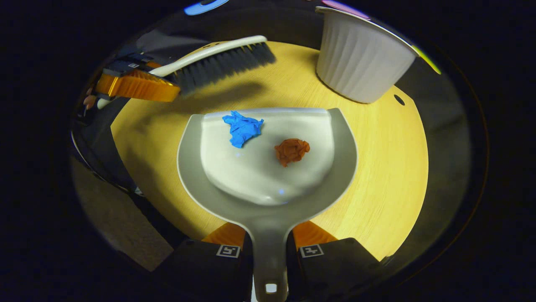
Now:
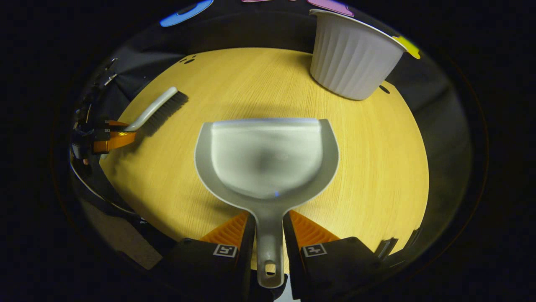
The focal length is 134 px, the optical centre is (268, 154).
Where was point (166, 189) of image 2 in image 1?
[160, 152]
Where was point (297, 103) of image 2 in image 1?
[292, 95]
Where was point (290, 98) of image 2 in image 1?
[286, 90]
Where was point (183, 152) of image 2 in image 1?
[182, 124]
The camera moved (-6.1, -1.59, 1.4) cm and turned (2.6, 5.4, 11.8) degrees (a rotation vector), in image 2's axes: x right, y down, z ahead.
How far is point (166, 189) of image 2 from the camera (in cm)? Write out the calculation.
In image 1: (160, 152)
Lens distortion: too large to triangulate
Depth ≈ 17.6 cm
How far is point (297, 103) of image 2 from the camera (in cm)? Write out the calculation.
In image 1: (292, 95)
Lens distortion: too large to triangulate
Depth ≈ 24.3 cm
